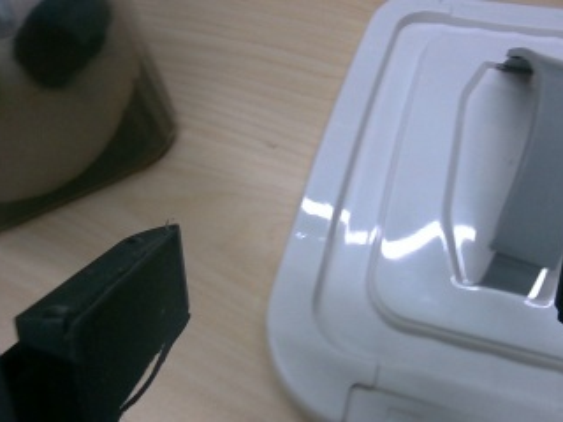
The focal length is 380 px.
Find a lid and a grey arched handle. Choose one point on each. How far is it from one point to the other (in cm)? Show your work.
Lid: at (412, 338), depth ≈ 14.7 cm
Grey arched handle: at (544, 201), depth ≈ 13.1 cm
Difference in the image plane ≈ 6.7 cm
Depth difference = 14.7 - 13.1 = 1.6 cm
Straight-line distance = sqrt(difference in the image plane^2 + depth difference^2) = sqrt(6.7^2 + 1.6^2) = 6.9 cm
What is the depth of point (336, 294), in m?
0.155
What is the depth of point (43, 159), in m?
0.159
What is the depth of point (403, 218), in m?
0.171
